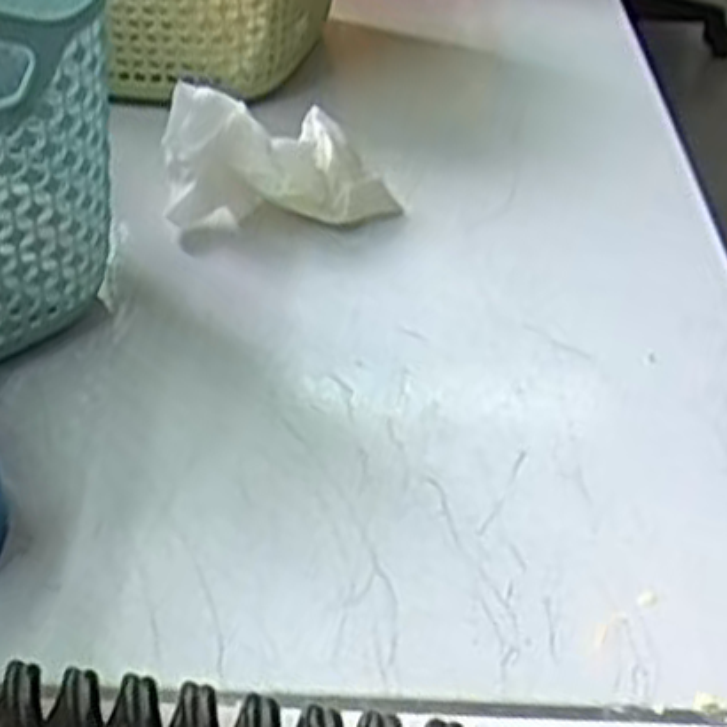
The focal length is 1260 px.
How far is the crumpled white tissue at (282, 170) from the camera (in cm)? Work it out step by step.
Endpoints: (163, 214), (402, 205)
Physical size ≈ 6.6 cm
Size in pixels = √((402 - 163)² + (214 - 205)²) = 239 px
Depth = focal length · physical size / size in pixels = 1260 · 6.6 / 239 = 34.8 cm
